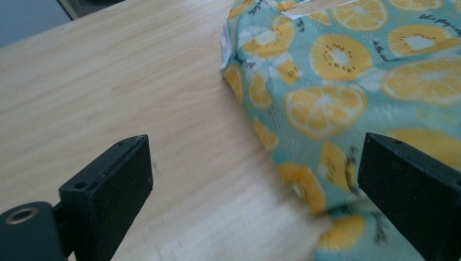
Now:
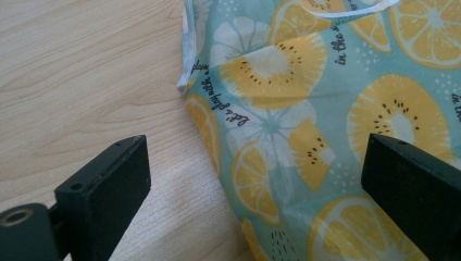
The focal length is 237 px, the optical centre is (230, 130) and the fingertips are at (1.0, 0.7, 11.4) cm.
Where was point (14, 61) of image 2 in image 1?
[122, 74]
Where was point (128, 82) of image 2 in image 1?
[186, 80]
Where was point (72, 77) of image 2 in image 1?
[153, 80]
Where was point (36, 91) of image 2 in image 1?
[133, 88]
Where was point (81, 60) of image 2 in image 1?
[158, 71]
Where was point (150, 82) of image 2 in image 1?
[199, 79]
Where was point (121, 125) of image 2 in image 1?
[182, 102]
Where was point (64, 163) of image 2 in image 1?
[150, 122]
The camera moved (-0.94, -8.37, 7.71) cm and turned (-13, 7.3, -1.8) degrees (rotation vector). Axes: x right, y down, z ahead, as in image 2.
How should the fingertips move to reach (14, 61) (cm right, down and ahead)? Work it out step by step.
Match in image 1: (122, 74)
Lens distortion: small
With the camera's turn undone = (122, 74) rotated by (13, -7.3, 1.8) degrees = (74, 1)
Shift in x = 74 − 14 = 60 px
Pixels from centre = 74 − 230 = -156 px
Depth = (focal length × move right − pixels from centre × move ahead) / shift = (237 × (-0.94) − (-156) × 7.71) / 60 = (-222.78 − (-1202.76)) / 60 = 979.98 / 60 = 16.3 cm
Right of the camera ≈ -15.0 cm
Down from the camera ≈ -4.8 cm
Offset = (right, down, depth) − fingertips = (-15.0, -4.8, 16.3) − (1.0, 0.7, 11.4) = (-16.0, -5.5, 4.9) cm
Between the fingers? no
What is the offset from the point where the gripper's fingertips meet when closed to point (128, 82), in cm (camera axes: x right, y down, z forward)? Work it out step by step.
Match in image 1: (186, 80)
Lens distortion: small
With the camera's turn undone = (186, 80) rotated by (13, -7.3, 1.8) degrees = (151, 15)
Shift in y = 15 − 82 = -67 px
Pixels from centre = 15 − 130 = -115 px
Depth = (focal length × move down − pixels from centre × move ahead) / shift = (237 × (-8.37) − (-115) × 7.71) / (-67) = (-1983.69 − (-886.65)) / (-67) = -1097.04 / (-67) = 16.4 cm
Right of the camera = (x − centre x) × depth / focal length = (128 − 230) × 16.4 / 237 = -7.1 cm
Down from the camera = (y − centre y) × depth / focal length = (82 − 130) × 16.4 / 237 = -3.3 cm
Offset = (right, down, depth) − fingertips = (-7.1, -3.3, 16.4) − (1.0, 0.7, 11.4) = (-8.1, -4.0, 5.0) cm
Between the fingers? no
